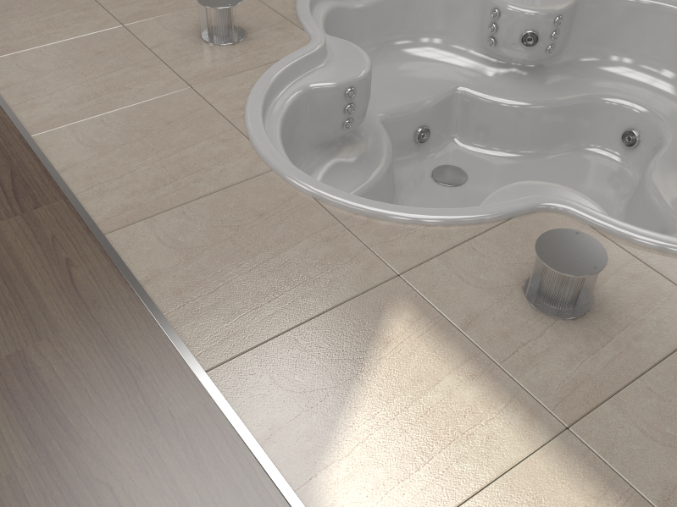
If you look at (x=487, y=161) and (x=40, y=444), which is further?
(x=487, y=161)

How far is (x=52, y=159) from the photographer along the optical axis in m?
1.99

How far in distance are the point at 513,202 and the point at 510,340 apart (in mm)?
447

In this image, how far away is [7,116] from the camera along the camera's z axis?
7.03ft

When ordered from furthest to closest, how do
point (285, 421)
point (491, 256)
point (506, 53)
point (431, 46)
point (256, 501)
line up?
point (431, 46)
point (506, 53)
point (491, 256)
point (285, 421)
point (256, 501)

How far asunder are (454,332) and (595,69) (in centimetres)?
205

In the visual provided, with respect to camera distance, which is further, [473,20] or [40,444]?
[473,20]

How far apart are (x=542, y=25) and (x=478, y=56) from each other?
0.35m

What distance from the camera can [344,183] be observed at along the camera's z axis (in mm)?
2602

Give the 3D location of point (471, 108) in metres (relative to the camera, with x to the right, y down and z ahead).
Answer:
(0.55, -0.60, 3.13)

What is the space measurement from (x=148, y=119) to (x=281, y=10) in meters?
0.82

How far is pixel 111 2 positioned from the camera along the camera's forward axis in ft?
8.93

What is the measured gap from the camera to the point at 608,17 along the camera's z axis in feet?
10.1

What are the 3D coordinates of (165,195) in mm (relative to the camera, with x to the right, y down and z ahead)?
(-434, -147, 1891)

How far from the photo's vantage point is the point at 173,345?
5.01ft

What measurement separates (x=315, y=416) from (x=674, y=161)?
1.96m

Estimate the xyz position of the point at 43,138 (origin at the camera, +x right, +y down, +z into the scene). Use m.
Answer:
(-0.81, -0.32, 2.07)

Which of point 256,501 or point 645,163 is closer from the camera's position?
point 256,501

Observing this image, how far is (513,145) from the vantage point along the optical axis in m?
3.15

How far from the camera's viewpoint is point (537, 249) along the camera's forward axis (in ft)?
5.16

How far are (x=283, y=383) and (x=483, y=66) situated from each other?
2.14m

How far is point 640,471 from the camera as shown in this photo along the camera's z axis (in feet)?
4.37

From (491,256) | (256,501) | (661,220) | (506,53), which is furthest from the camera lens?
(506,53)
